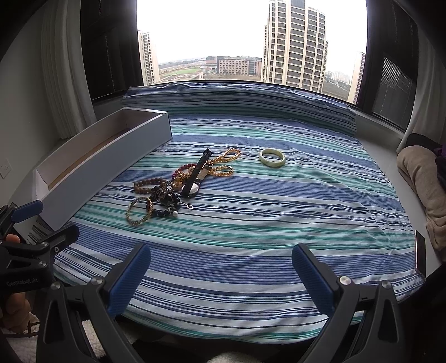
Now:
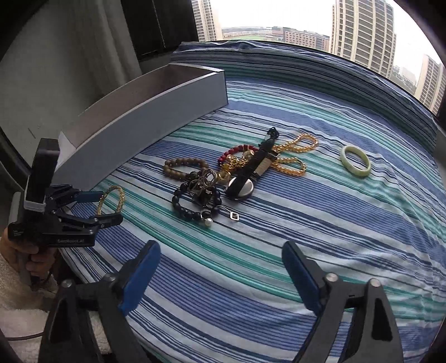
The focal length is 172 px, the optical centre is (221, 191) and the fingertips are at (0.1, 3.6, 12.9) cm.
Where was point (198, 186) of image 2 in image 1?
[162, 192]
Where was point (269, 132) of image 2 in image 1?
[204, 153]
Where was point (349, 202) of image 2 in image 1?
[270, 183]
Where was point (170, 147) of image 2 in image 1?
[135, 174]
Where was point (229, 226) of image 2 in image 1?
[187, 213]
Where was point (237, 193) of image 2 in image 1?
[188, 193]
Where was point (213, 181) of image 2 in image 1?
[171, 189]
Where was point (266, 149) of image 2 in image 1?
[203, 163]
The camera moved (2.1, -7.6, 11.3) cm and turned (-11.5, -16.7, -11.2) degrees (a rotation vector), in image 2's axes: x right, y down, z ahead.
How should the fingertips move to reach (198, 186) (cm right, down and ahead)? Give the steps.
Match in image 1: (162, 192)
Lens distortion: small
Corrected for the turn = (162, 192) rotated by (11.5, 16.7, 11.2) degrees = (218, 151)
Disparity in y = 151 - 186 = -35 px
Pixels from centre = 151 - 191 = -40 px
Depth = (focal length · move down - pixels from centre · move ahead) / disparity = (172 · (-7.6) - (-40) · 11.3) / (-35) = (-1307.2 - (-452)) / (-35) = -855.2 / (-35) = 24.4 cm
Right of the camera = (x - centre x) · depth / focal length = (198 - 221) · 24.4 / 172 = -3.3 cm
Down from the camera = (y - centre y) · depth / focal length = (186 - 191) · 24.4 / 172 = -0.7 cm
Offset = (right, down, depth) - fingertips = (-3.3, -0.7, 24.4) - (0.1, 3.6, 12.9) = (-3.4, -4.3, 11.5) cm
Between the fingers? no
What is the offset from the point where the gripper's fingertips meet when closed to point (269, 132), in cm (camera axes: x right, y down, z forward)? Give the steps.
Match in image 1: (204, 153)
Lens distortion: too large to triangulate
Depth by eye ≈ 31.6 cm
Right of the camera ≈ 9.5 cm
Down from the camera ≈ -11.6 cm
Offset = (right, down, depth) - fingertips = (9.5, -11.6, 31.6) - (0.1, 3.6, 12.9) = (9.4, -15.2, 18.7) cm
Between the fingers? no
